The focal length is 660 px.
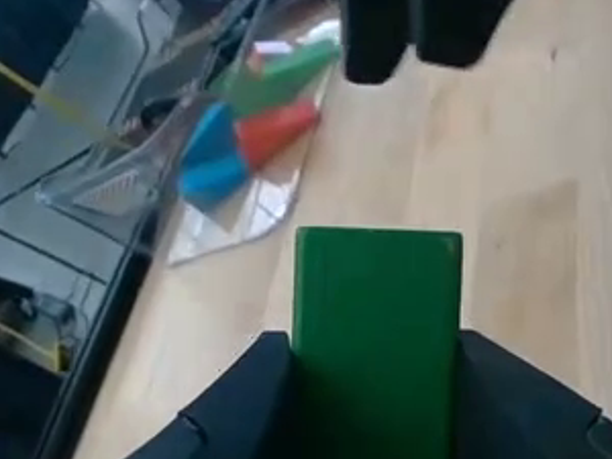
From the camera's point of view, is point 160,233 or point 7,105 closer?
point 160,233

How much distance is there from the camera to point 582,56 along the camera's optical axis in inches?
13.56

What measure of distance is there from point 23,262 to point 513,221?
3286mm

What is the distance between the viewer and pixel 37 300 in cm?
281.9

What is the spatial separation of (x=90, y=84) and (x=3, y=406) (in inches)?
117.56

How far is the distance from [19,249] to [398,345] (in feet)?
11.80

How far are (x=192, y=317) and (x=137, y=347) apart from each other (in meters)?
0.06

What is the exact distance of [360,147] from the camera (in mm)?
435

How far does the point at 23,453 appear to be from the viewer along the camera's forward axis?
4.774 ft

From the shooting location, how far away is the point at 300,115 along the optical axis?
489 millimetres

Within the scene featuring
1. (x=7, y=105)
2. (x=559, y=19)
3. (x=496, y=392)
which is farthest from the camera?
(x=7, y=105)

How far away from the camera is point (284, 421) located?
8.2 centimetres

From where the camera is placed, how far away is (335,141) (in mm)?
460

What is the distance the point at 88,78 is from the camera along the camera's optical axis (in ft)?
13.36

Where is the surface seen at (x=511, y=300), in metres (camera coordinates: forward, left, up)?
(0.286, -0.089, -0.031)

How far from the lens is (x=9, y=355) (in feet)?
4.95

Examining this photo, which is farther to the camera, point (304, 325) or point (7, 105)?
point (7, 105)

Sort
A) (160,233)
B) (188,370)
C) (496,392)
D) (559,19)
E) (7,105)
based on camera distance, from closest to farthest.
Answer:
1. (496,392)
2. (559,19)
3. (188,370)
4. (160,233)
5. (7,105)

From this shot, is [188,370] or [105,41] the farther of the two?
[105,41]

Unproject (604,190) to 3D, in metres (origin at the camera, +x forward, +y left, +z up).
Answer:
(0.286, -0.129, 0.017)

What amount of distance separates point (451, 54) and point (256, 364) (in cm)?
6.7

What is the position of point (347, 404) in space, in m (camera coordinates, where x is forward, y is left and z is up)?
(0.095, -0.006, -0.025)

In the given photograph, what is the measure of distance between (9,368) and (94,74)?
2954 mm
